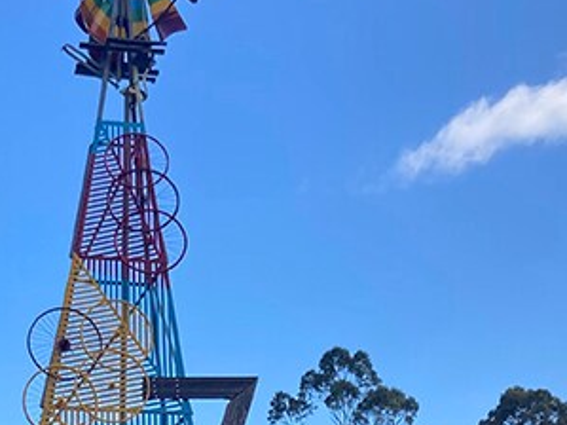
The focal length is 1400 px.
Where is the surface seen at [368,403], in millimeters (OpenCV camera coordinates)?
(2312, 5182, 38112)

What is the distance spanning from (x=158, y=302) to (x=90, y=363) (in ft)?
12.1

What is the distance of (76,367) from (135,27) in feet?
20.6

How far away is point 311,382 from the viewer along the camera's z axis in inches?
1518

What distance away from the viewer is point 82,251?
56.1 ft

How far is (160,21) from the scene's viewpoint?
1842 cm

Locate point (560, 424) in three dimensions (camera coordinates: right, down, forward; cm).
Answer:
(737, 566, 3791)

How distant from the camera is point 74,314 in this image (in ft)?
47.0

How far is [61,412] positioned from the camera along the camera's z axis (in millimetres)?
12991

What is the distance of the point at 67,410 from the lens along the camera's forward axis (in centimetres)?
1304

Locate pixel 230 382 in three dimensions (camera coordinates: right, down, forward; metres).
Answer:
(-0.60, 1.92, 15.75)

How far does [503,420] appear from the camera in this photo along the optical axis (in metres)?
38.5

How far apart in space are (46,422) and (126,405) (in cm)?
115

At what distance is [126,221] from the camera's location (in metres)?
17.3

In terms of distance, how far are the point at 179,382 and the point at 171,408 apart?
101 centimetres

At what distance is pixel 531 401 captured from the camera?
38318 millimetres
